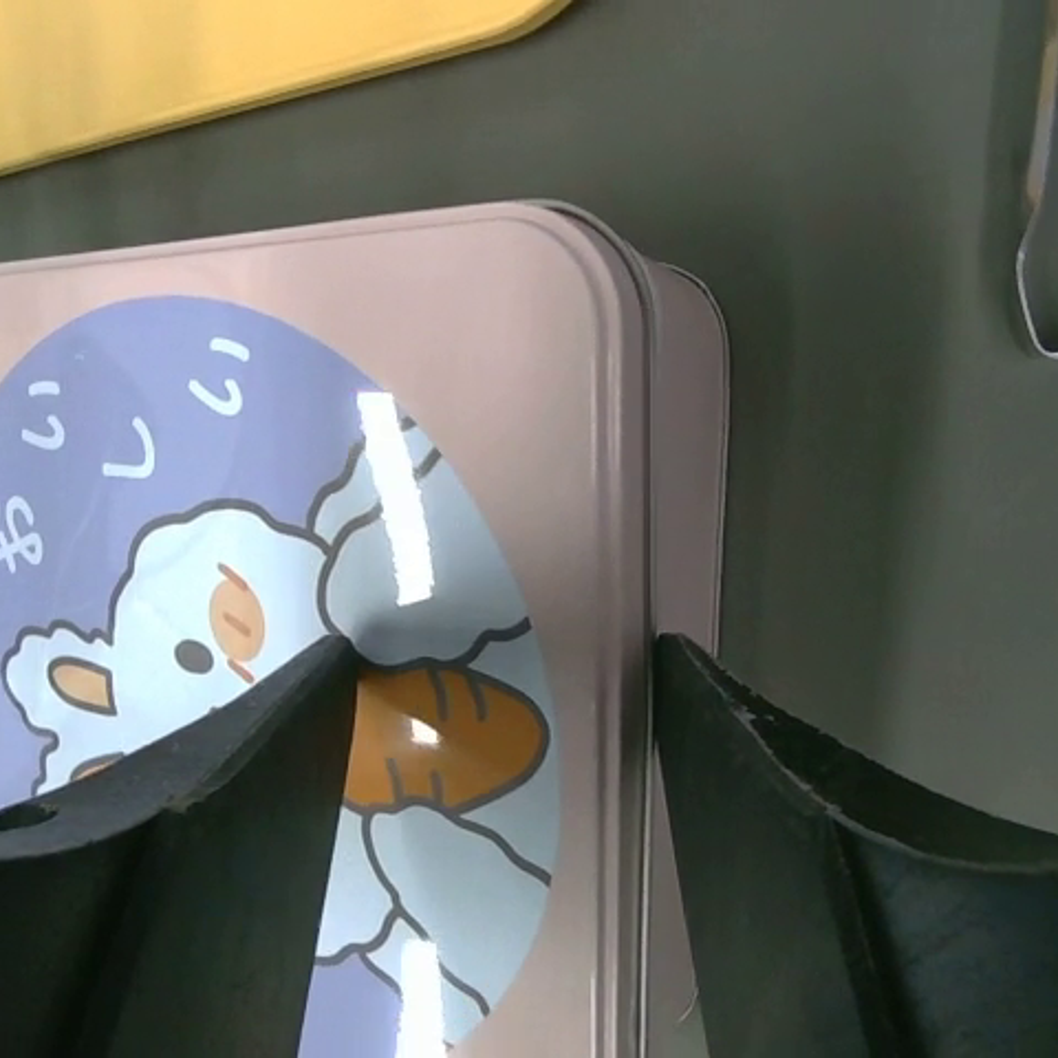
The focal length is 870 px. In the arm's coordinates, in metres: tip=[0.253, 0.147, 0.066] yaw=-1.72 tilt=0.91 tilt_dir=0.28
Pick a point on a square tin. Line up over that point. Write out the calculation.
Square tin: at (439, 424)
Where the gripper would land: (503, 653)
Gap right in the picture ≈ -0.003 m
Gap up in the picture ≈ 0.039 m
Picture right, in the arm's axes = (cos(yaw), sin(yaw)) = (cos(-1.72), sin(-1.72)) = (-0.149, -0.989)
Picture up, in the arm's axes = (-sin(yaw), cos(yaw)) = (0.989, -0.149)
Move = gap right × picture right + gap up × picture up = -0.003 × (-0.149, -0.989) + 0.039 × (0.989, -0.149) = (0.039, -0.003) m
Target = tip + move = (0.253, 0.147) + (0.039, -0.003) = (0.292, 0.144) m
Distance to move = √(0.039² + (-0.003)²) = 0.039 m
Lined up to begin with (within 0.02 m)? 0.039 ≥ 0.02, so no
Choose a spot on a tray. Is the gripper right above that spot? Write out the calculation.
Tray: at (31, 82)
Where the gripper would land: (503, 653)
Gap right in the picture ≈ -0.196 m
Gap up in the picture ≈ 0.154 m
Picture right, in the arm's axes = (cos(yaw), sin(yaw)) = (cos(-1.72), sin(-1.72)) = (-0.149, -0.989)
Picture up, in the arm's axes = (-sin(yaw), cos(yaw)) = (0.989, -0.149)
Move = gap right × picture right + gap up × picture up = -0.196 × (-0.149, -0.989) + 0.154 × (0.989, -0.149) = (0.182, 0.171) m
Target = tip + move = (0.253, 0.147) + (0.182, 0.171) = (0.435, 0.318) m
Distance to move = √(0.182² + 0.171²) = 0.250 m
Lined up (within 0.02 m)? 0.250 ≥ 0.02, so no
